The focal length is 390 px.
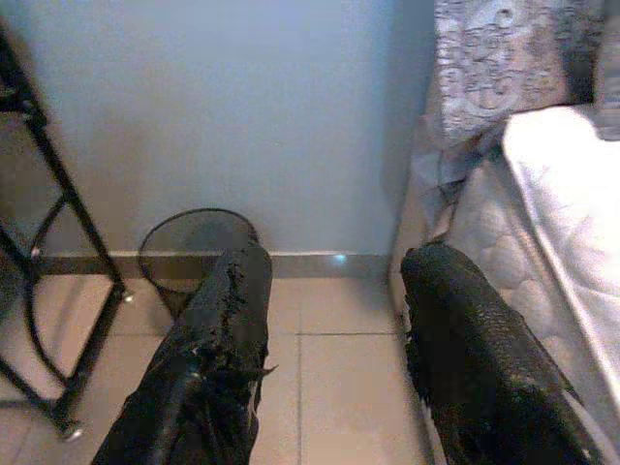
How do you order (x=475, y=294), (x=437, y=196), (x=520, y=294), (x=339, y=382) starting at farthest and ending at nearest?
(x=339, y=382) → (x=437, y=196) → (x=520, y=294) → (x=475, y=294)

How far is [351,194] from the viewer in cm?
89.7

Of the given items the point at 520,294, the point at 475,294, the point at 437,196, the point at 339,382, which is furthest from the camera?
the point at 339,382

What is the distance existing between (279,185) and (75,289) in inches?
24.20

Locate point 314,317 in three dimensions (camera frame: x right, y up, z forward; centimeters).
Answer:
(0.2, -22.7, 99.8)

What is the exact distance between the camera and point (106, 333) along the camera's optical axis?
3.140 feet

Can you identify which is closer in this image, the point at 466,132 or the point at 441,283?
the point at 441,283

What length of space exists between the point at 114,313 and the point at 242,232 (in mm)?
400

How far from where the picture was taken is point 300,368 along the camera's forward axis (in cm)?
90.4

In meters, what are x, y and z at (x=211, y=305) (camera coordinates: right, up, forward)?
(-0.018, -0.014, 0.070)

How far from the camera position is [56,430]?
32.35 inches

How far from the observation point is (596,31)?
0.516m

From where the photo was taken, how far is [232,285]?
7.6 cm

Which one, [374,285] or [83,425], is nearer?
[83,425]

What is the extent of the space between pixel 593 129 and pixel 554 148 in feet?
0.193

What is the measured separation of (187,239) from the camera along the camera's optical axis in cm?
98.1

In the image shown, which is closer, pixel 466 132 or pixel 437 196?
pixel 466 132

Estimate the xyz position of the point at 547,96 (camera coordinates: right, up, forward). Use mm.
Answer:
(327, 184, 544)

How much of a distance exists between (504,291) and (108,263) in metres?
0.872

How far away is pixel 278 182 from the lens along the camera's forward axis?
877 mm

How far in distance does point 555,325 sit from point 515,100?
0.303 metres

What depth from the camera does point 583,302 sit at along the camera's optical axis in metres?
0.390

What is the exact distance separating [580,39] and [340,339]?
2.421 feet
